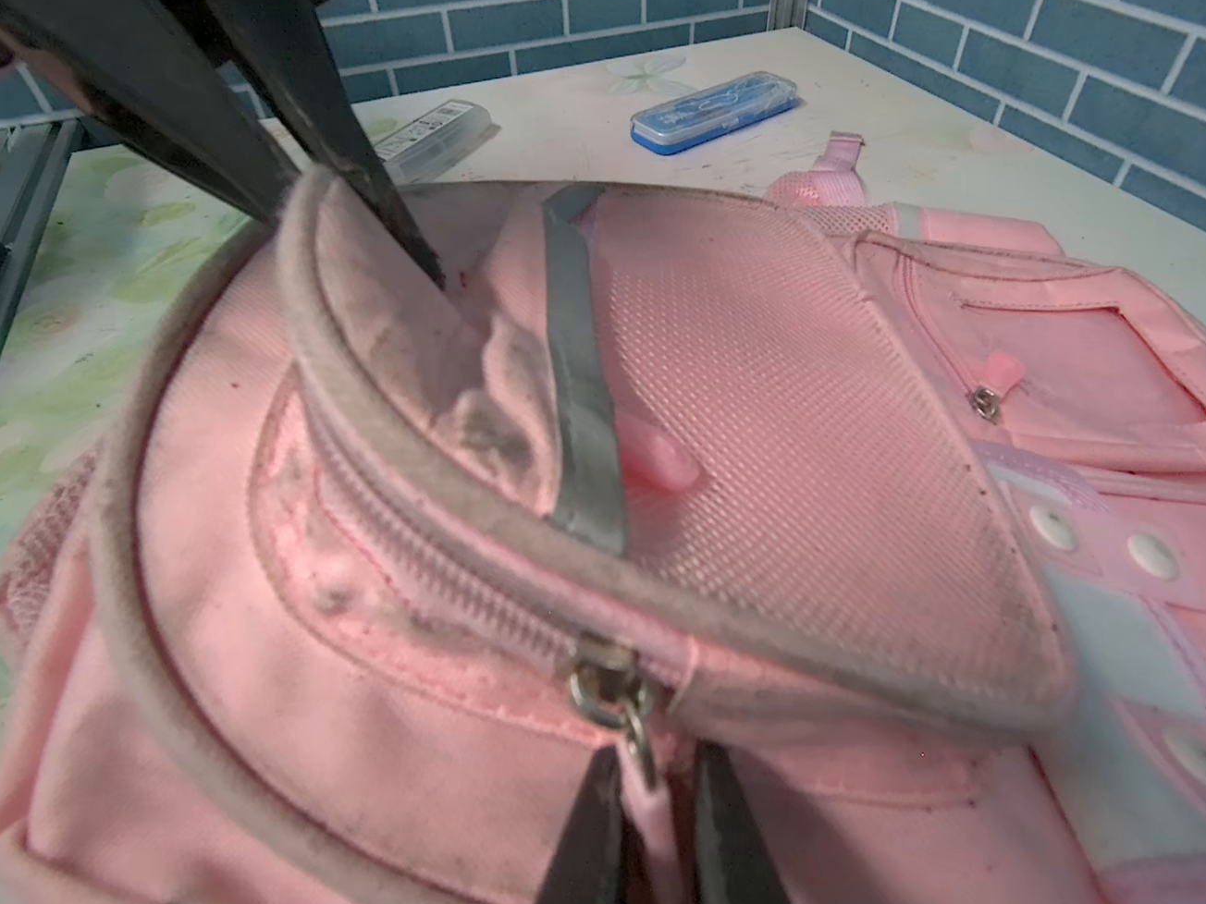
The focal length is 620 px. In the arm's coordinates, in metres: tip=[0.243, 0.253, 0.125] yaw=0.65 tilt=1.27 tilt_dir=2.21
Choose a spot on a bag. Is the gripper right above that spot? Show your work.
Bag: at (848, 468)
Where the gripper would land: (643, 779)
Gap right in the picture ≈ 0.040 m
Gap up in the picture ≈ 0.050 m
Picture right, in the arm's axes = (cos(yaw), sin(yaw)) = (cos(0.65), sin(0.65)) = (0.796, 0.605)
Picture up, in the arm's axes = (-sin(yaw), cos(yaw)) = (-0.605, 0.796)
Move = gap right × picture right + gap up × picture up = 0.040 × (0.796, 0.605) + 0.050 × (-0.605, 0.796) = (0.002, 0.064) m
Target = tip + move = (0.243, 0.253) + (0.002, 0.064) = (0.245, 0.317) m
Distance to move = √(0.002² + 0.064²) = 0.064 m
Lined up (within 0.02 m)? 0.064 ≥ 0.02, so no
